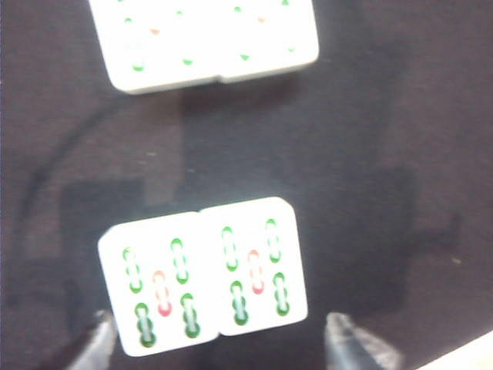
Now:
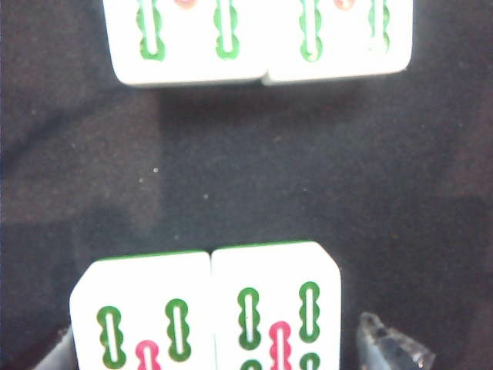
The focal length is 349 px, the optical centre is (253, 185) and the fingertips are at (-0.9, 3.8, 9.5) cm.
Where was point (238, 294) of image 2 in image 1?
[221, 232]
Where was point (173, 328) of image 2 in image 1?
[176, 260]
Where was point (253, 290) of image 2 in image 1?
[231, 228]
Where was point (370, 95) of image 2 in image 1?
[303, 82]
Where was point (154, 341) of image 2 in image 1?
[164, 270]
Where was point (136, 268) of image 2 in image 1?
[145, 223]
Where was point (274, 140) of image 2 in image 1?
[236, 124]
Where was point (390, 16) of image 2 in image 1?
[297, 22]
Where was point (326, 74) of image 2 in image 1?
[260, 69]
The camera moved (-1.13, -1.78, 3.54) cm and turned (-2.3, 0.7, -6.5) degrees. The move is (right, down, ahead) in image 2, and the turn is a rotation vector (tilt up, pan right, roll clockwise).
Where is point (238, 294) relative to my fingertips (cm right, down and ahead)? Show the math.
Same point in image 1: (221, 232)
Lens distortion: small
With the camera's turn undone = (221, 232) rotated by (2.3, -0.7, 6.5) degrees = (213, 214)
Parallax in y = 214 − 294 = -80 px
Pixels from centre = 214 − 185 = 29 px
Depth = (focal length × move down − pixels from centre × move ahead) / parallax = (349 × (-1.78) − 29 × 3.54) / (-80) = (-621.22 − 102.66) / (-80) = -723.88 / (-80) = 9.0 cm
Right of the camera = (x − centre x) × depth / focal length = (238 − 253) × 9.0 / 349 = -0.4 cm
Down from the camera = (y − centre y) × depth / focal length = (294 − 185) × 9.0 / 349 = 2.8 cm
From the fingertips = (right, down, depth) − fingertips = (-0.4, 2.8, 9.0) − (-0.9, 3.8, 9.5) = (0.5, -1.0, -0.5) cm
If I closed now, would that point be between the fingertips? maybe
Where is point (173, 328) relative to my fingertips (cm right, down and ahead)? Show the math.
Same point in image 1: (176, 260)
Lens distortion: small
With the camera's turn undone = (176, 260) rotated by (2.3, -0.7, 6.5) degrees = (165, 236)
Parallax in y = 236 − 328 = -92 px
Pixels from centre = 236 − 185 = 51 px
Depth = (focal length × move down − pixels from centre × move ahead) / parallax = (349 × (-1.78) − 51 × 3.54) / (-92) = (-621.22 − 180.54) / (-92) = -801.76 / (-92) = 8.7 cm
Right of the camera = (x − centre x) × depth / focal length = (173 − 253) × 8.7 / 349 = -2.0 cm
Down from the camera = (y − centre y) × depth / focal length = (328 − 185) × 8.7 / 349 = 3.6 cm
From the fingertips = (right, down, depth) − fingertips = (-2.0, 3.6, 8.7) − (-0.9, 3.8, 9.5) = (-1.1, -0.2, -0.8) cm
If I closed now, would that point be between the fingertips? yes
